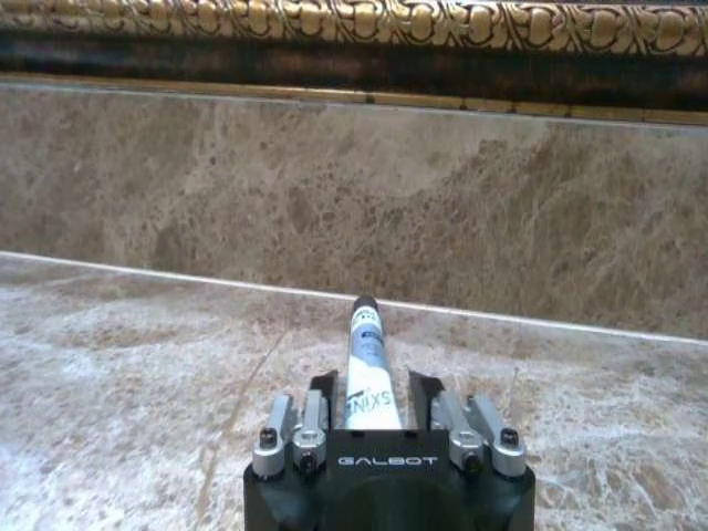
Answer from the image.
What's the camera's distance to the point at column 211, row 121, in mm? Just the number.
298

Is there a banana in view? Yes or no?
No.

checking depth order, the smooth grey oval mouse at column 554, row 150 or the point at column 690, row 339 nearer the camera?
Not visible.

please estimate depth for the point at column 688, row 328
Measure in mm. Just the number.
279

